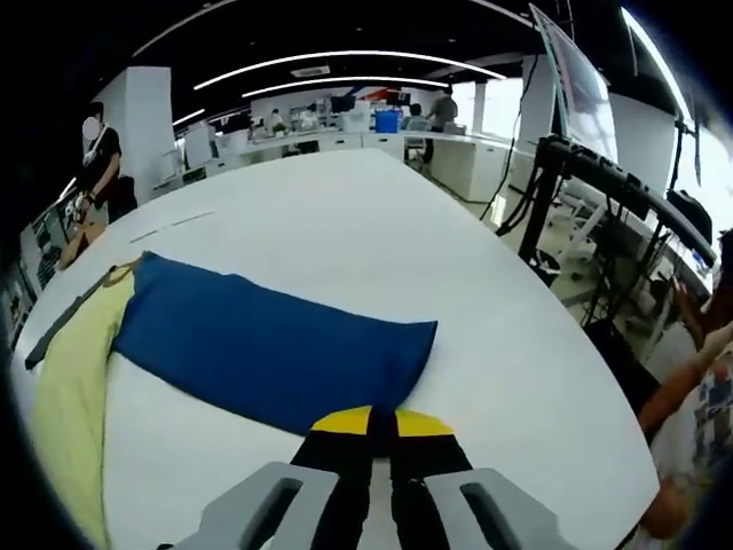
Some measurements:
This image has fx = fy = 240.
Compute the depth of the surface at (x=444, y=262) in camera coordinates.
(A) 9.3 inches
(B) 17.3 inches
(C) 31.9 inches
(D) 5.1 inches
A
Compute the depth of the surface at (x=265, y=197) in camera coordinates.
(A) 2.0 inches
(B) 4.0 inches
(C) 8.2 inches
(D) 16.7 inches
D
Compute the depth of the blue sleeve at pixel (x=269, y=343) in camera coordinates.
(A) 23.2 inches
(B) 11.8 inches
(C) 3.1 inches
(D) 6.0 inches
D
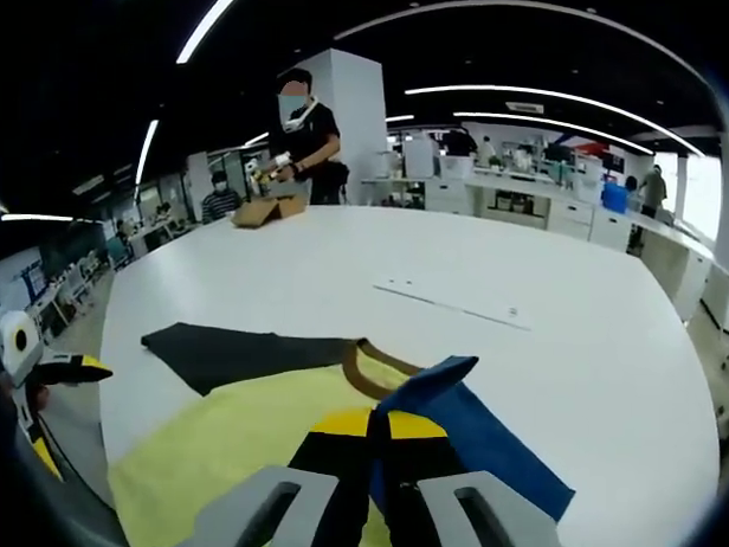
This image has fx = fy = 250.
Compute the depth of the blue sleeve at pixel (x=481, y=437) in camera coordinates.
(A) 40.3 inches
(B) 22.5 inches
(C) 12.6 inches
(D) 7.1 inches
D
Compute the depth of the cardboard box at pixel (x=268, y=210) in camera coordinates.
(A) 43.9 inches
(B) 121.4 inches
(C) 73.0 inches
A
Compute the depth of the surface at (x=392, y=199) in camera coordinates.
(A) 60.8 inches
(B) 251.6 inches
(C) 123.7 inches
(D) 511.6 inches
C
